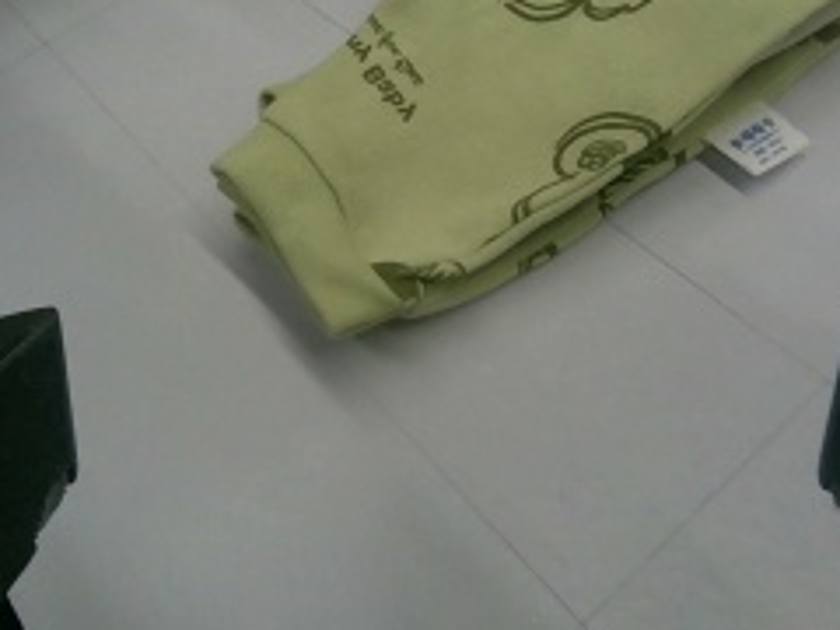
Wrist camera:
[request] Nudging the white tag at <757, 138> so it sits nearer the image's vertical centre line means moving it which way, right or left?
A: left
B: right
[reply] A
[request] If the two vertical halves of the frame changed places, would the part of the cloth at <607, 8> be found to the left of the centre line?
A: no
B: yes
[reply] B
